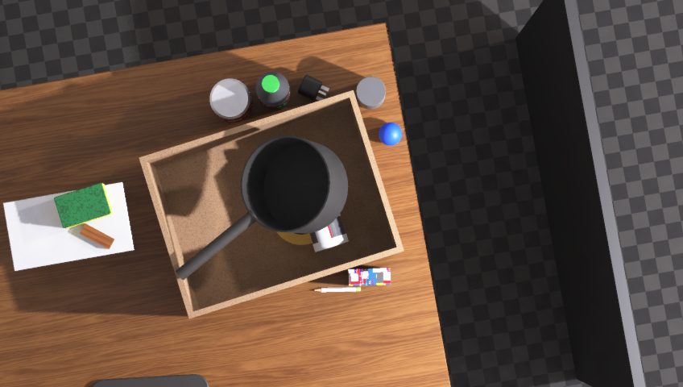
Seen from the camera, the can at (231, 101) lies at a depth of 3.67 m.
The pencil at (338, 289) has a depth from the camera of 3.76 m.
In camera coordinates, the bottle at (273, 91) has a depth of 3.55 m.
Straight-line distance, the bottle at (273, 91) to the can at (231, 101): 0.15 m.
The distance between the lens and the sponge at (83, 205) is 3.58 m.
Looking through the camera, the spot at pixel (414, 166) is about 4.62 m away.
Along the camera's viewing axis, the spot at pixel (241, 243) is 3.77 m out.
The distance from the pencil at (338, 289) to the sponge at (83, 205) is 0.51 m.
